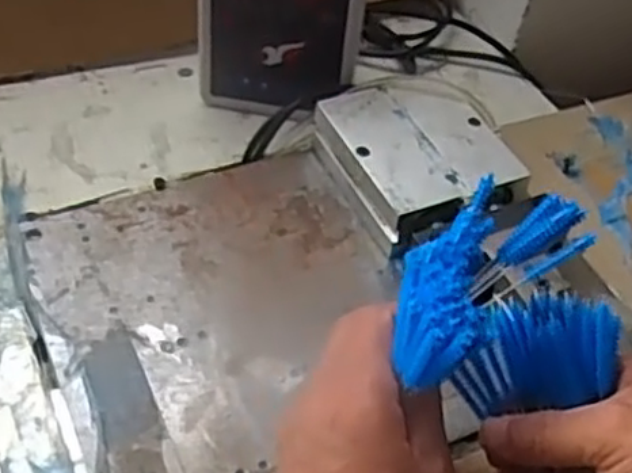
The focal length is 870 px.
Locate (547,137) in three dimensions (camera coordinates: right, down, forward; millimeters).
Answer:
(172, -73, 639)

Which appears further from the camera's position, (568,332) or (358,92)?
(358,92)

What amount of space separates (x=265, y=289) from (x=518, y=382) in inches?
6.32

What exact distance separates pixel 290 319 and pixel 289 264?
0.04m

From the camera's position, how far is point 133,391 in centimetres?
45.2

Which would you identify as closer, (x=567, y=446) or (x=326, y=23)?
(x=567, y=446)

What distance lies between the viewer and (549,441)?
0.38m

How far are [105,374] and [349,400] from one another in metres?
0.16

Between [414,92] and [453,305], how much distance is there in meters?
0.27

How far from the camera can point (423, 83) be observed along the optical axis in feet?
1.94

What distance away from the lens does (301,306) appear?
1.644ft

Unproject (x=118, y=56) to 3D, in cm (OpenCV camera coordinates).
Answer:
(-15.1, -13.8, 65.8)

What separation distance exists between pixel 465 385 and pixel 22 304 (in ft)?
0.82

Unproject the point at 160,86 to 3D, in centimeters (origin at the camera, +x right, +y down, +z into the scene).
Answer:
(-11.6, -11.2, 64.1)

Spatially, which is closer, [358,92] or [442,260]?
[442,260]

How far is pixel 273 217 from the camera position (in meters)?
0.55

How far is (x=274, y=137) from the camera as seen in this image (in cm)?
59.8

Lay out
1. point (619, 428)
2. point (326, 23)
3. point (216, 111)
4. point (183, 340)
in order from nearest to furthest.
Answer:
point (619, 428) < point (183, 340) < point (326, 23) < point (216, 111)

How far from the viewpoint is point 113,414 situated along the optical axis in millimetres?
442

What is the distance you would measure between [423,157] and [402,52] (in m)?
0.18

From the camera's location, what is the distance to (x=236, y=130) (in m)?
0.62

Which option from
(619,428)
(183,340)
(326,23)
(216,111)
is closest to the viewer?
(619,428)

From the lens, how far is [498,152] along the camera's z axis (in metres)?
0.54
